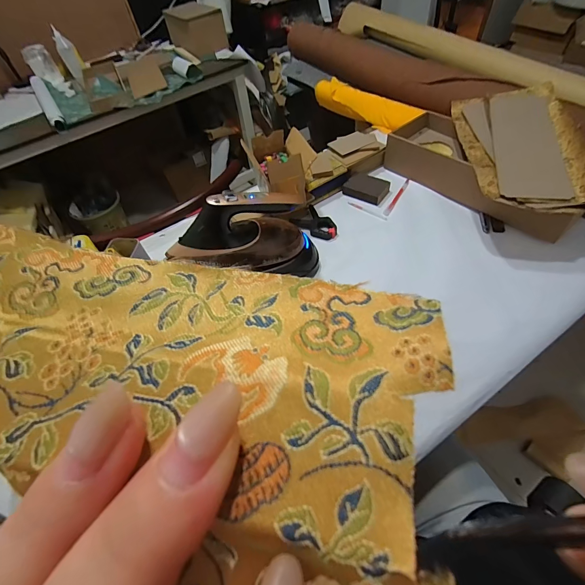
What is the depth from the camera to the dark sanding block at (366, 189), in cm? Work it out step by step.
Opposite edges: (346, 181), (387, 195)
Physical size across the view ≈ 10.6 cm
Size in the image = √((387 - 346)² + (195 - 181)²) = 43 px
Focal length ≈ 320 px
Depth = focal length × physical size / size in the image = 320 × 10.6 / 43 = 78.9 cm
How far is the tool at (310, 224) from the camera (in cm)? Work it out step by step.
Opposite edges: (296, 211), (334, 238)
Physical size across the view ≈ 10.8 cm
Size in the image = √((334 - 296)² + (238 - 211)²) = 47 px
Depth = focal length × physical size / size in the image = 320 × 10.8 / 47 = 73.5 cm
